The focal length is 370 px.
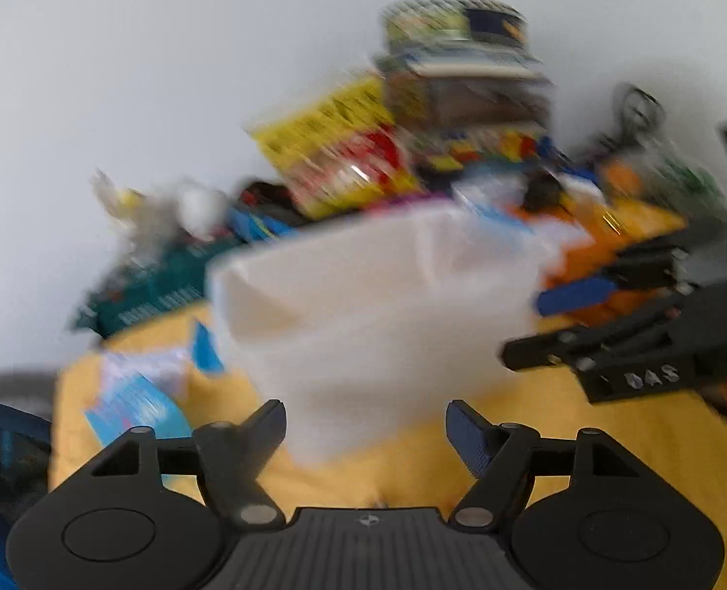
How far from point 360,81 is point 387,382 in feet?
1.854

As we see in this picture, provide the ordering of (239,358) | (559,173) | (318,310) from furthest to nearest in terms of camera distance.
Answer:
1. (559,173)
2. (318,310)
3. (239,358)

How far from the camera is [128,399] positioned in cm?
28.1

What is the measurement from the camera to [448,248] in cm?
39.6

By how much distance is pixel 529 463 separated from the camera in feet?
0.254

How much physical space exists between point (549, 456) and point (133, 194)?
0.588 meters

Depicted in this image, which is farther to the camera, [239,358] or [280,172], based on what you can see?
[280,172]

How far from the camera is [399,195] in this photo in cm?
57.5

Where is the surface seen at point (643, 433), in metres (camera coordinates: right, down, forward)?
(0.239, 0.112, 0.226)

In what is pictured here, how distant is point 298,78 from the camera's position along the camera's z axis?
0.578 meters

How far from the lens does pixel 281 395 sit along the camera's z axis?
0.727ft

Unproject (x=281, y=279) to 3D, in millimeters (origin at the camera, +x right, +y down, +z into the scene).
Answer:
(-80, -16, 349)

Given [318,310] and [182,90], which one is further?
[182,90]

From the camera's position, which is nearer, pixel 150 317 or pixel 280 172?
pixel 150 317

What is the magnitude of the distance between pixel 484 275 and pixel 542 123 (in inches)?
20.65

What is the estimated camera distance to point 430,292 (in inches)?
8.71

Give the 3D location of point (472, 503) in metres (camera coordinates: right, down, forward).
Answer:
(0.022, 0.041, 0.061)

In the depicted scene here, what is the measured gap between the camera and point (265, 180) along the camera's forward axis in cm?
64.6

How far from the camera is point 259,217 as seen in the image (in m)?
0.532

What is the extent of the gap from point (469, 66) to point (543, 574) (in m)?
0.571

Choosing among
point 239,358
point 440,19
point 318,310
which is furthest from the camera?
point 440,19

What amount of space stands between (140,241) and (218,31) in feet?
1.310

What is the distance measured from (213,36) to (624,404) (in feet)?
2.590
